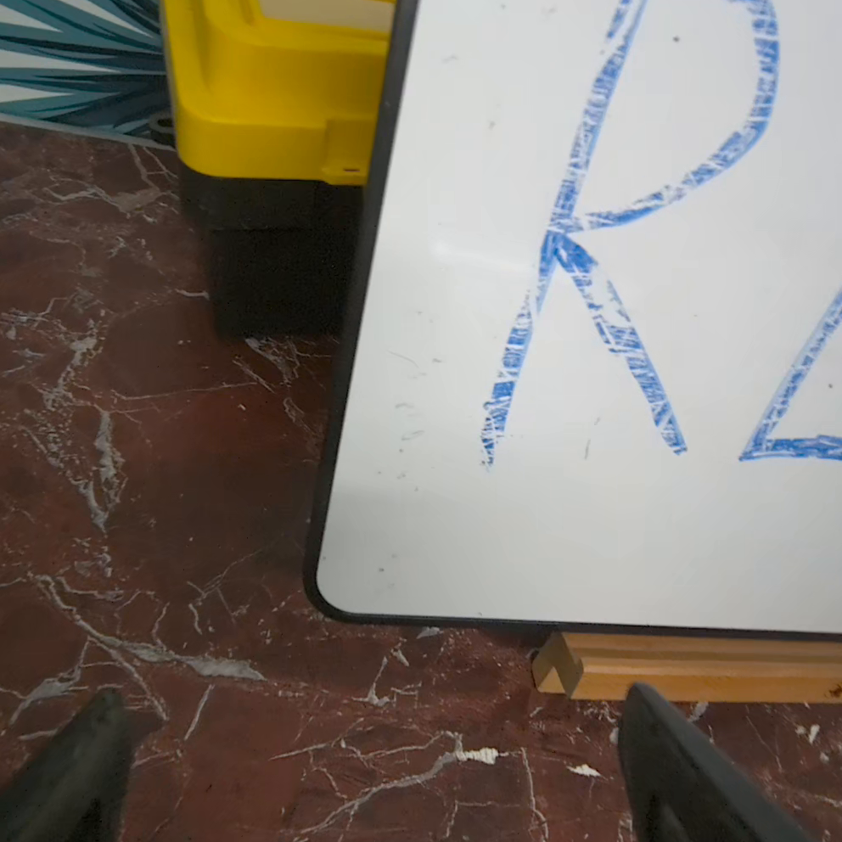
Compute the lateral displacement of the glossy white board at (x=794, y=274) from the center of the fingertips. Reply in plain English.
In the left-right direction, the glossy white board at (x=794, y=274) is displaced from the claw by 0.144m right.
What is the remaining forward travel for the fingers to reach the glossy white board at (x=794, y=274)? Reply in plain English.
In the gripper's forward direction, the gap from the tips to the glossy white board at (x=794, y=274) measures 0.127m.
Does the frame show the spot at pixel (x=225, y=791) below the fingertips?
Yes.
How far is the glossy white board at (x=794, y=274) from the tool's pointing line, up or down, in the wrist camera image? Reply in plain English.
Measured in the wrist cam image, the glossy white board at (x=794, y=274)'s vertical distance from the end effector's aim line is 0.032m up.
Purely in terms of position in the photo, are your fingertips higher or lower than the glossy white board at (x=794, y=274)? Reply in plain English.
The fingertips are lower in the photo.
